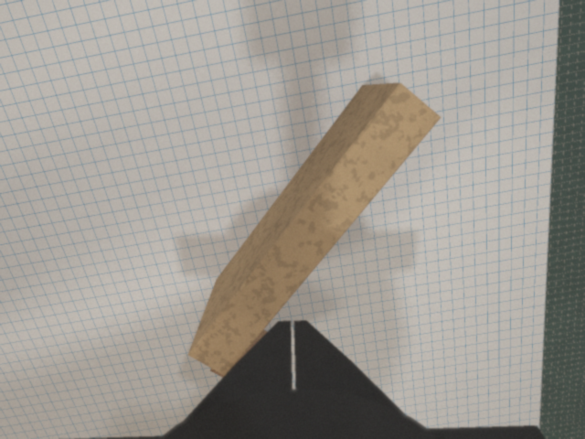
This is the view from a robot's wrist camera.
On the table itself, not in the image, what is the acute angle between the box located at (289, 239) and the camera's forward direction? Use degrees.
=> 38 deg
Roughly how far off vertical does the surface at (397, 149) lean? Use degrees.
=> 90 deg
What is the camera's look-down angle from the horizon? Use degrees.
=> 71 deg
